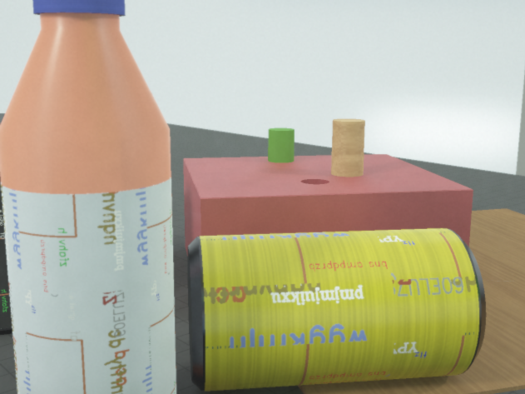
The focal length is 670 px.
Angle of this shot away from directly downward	78 deg
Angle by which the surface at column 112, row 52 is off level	64 deg
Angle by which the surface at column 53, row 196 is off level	88 deg
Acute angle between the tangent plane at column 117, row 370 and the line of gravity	0 deg
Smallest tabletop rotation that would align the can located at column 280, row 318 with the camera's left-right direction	8 deg
